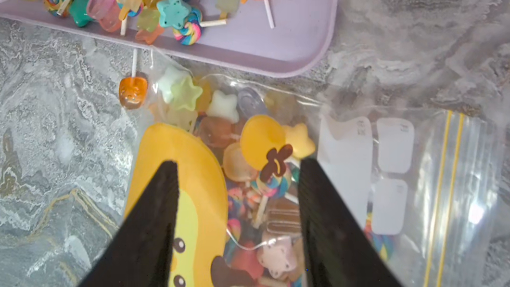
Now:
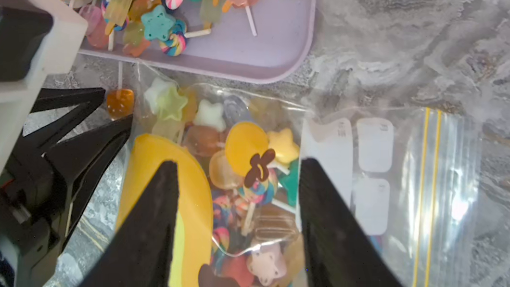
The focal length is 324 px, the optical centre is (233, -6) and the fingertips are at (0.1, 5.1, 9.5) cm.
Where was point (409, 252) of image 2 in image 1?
[422, 252]
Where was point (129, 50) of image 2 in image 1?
[142, 37]
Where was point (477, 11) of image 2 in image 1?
[503, 14]
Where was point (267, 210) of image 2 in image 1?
[281, 203]
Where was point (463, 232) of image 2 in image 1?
[478, 236]
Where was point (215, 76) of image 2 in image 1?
[230, 67]
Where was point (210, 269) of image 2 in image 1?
[223, 261]
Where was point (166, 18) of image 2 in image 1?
[182, 6]
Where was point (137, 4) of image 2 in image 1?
out of view
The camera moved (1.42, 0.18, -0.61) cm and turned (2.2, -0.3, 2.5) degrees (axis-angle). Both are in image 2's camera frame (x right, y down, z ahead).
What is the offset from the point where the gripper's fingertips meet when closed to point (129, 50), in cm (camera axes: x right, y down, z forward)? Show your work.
Same point in image 1: (142, 37)
Lens distortion: small
Corrected for the turn = (142, 37) rotated by (-2.2, 0.3, -2.5) degrees = (146, 54)
Parallax in x = 146 - 129 = 17 px
Pixels from centre = 146 - 233 = -87 px
Depth = (focal length × move right - pixels from centre × move ahead) / parallax = (324 × 1.42 - (-87) × (-0.61)) / 17 = (460.08 - 53.07) / 17 = 407.01 / 17 = 23.9 cm
Right of the camera ≈ -7.7 cm
Down from the camera ≈ 3.9 cm
Offset = (right, down, depth) - fingertips = (-7.7, 3.9, 23.9) - (0.1, 5.1, 9.5) = (-7.8, -1.2, 14.4) cm
Would the fingertips close on that exact spot? no
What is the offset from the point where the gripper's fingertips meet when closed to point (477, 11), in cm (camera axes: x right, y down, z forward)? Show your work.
Same point in image 1: (503, 14)
Lens distortion: small
Corrected for the turn = (503, 14) rotated by (-2.2, 0.3, -2.5) degrees = (507, 15)
Parallax in x = 507 - 477 = 30 px
Pixels from centre = 507 - 233 = 274 px
Depth = (focal length × move right - pixels from centre × move ahead) / parallax = (324 × 1.42 - 274 × (-0.61)) / 30 = (460.08 - (-167.14)) / 30 = 627.22 / 30 = 20.9 cm
Right of the camera = (x - centre x) × depth / focal length = (477 - 233) × 20.9 / 324 = 15.7 cm
Down from the camera = (y - centre y) × depth / focal length = (11 - (-6)) × 20.9 / 324 = 1.1 cm
Offset = (right, down, depth) - fingertips = (15.7, 1.1, 20.9) - (0.1, 5.1, 9.5) = (15.6, -4.0, 11.4) cm
Would the fingertips close on that exact spot? no
